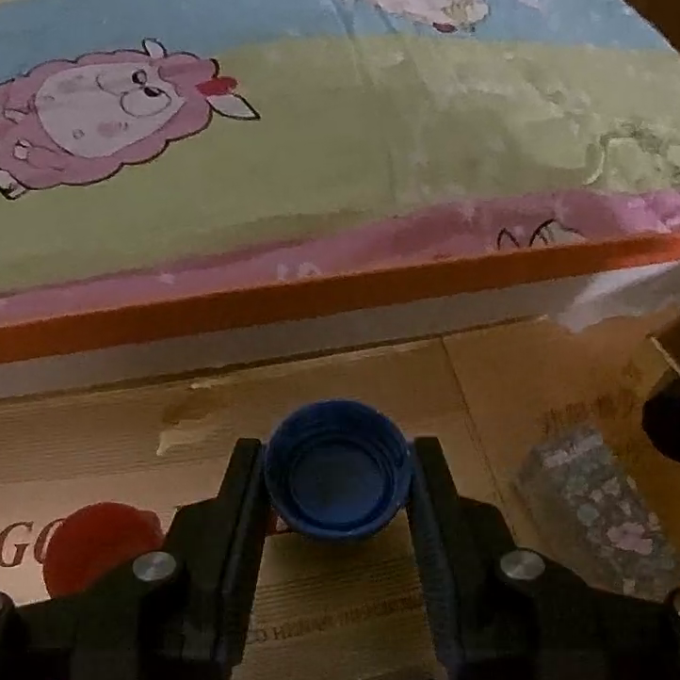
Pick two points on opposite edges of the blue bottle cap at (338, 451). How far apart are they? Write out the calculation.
Actual size ≈ 3.0 cm
Opposite edges: (338, 399), (338, 541)
Size in the image = 541 - 399 = 142 px
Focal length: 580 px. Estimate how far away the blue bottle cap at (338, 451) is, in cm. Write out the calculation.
Depth = focal length * actual size / size in the image = 580 * 3.0 / 142 = 12.3 cm
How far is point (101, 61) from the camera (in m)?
0.244
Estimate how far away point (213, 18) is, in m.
0.271
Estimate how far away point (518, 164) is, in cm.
21.9
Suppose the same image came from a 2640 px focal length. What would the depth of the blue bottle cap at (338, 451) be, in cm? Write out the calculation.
Depth = focal length * actual size / size in the image = 2640 * 3.0 / 142 = 55.8 cm
